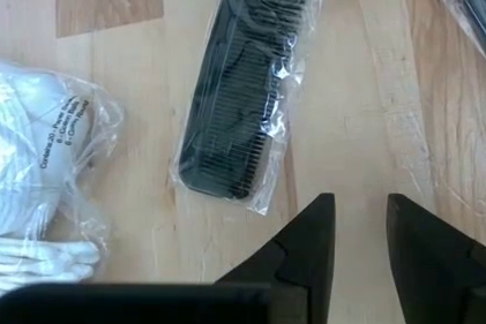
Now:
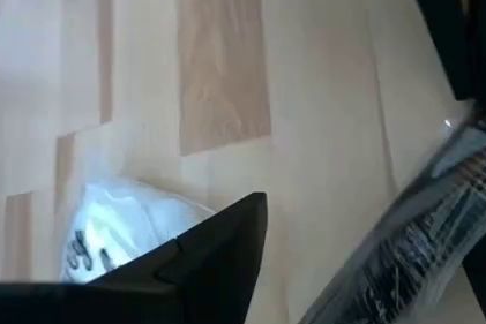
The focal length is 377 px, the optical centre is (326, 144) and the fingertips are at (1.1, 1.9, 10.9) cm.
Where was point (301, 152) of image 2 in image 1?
[195, 36]
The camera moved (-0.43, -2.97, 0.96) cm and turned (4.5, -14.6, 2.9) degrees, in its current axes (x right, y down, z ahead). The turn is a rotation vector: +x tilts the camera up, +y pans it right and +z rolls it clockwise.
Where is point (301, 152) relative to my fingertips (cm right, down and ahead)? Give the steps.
In image 1: (195, 36)
Lens distortion: small
Corrected for the turn = (195, 36) rotated by (-4.5, 14.6, -2.9) degrees = (293, 76)
Parallax in y = 76 − 152 = -76 px
Pixels from centre = 76 − 144 = -68 px
Depth = (focal length × move down − pixels from centre × move ahead) ÷ parallax = (377 × (-2.97) − (-68) × 0.96) ÷ (-76) = (-1119.69 − (-65.28)) ÷ (-76) = -1054.41 ÷ (-76) = 13.9 cm
Right of the camera = (x − centre x) × depth ÷ focal length = (301 − 326) × 13.9 ÷ 377 = -0.9 cm
Down from the camera = (y − centre y) × depth ÷ focal length = (152 − 144) × 13.9 ÷ 377 = 0.3 cm
Offset = (right, down, depth) − fingertips = (-0.9, 0.3, 13.9) − (1.1, 1.9, 10.9) = (-2.0, -1.6, 3.0) cm
Between the fingers? no
